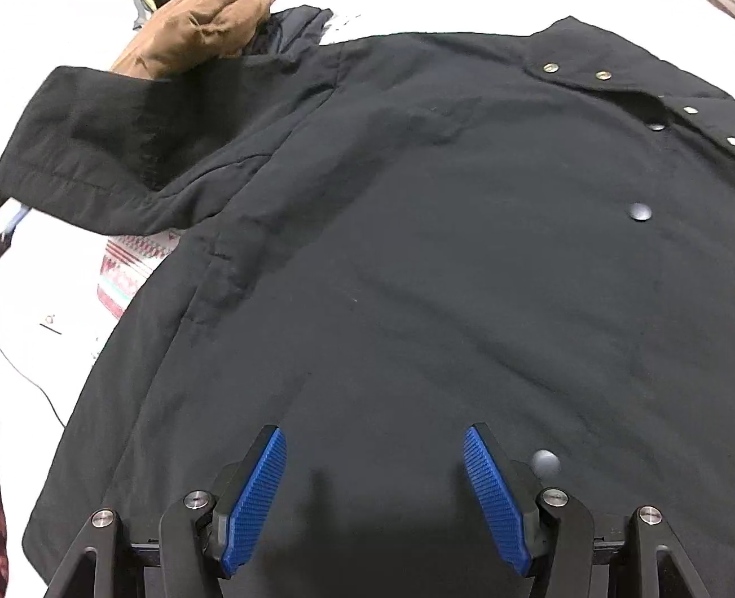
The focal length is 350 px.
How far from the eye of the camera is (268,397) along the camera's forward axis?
0.182 meters

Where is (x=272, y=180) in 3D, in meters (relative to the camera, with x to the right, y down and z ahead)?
(-0.065, -0.082, 0.224)

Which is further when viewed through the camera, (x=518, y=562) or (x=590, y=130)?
(x=590, y=130)

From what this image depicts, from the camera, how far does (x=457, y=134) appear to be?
195 millimetres

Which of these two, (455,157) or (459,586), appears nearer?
(459,586)

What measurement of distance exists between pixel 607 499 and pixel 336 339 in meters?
0.164

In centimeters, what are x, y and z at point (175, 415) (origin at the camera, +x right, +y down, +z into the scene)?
(-12.6, 7.2, 19.1)

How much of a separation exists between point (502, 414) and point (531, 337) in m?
0.039

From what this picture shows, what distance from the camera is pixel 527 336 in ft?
0.496

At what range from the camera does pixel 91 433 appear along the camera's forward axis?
197 mm

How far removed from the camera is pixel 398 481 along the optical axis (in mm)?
147

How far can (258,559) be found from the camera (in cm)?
14.3

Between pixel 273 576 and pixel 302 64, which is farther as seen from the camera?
pixel 302 64

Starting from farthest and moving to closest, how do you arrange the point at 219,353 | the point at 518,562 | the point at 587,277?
1. the point at 219,353
2. the point at 587,277
3. the point at 518,562

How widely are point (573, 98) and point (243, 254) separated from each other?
0.837 feet

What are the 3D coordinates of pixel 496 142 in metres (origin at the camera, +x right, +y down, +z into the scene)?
(0.077, -0.098, 0.187)

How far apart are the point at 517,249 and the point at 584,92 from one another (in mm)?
156

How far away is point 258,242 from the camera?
21.5 cm

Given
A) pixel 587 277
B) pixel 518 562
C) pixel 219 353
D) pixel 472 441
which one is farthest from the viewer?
pixel 219 353

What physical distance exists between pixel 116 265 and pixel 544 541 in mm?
407

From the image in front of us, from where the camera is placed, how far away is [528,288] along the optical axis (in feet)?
0.503

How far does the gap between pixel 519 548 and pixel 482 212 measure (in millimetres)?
154

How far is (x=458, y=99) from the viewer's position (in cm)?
20.8
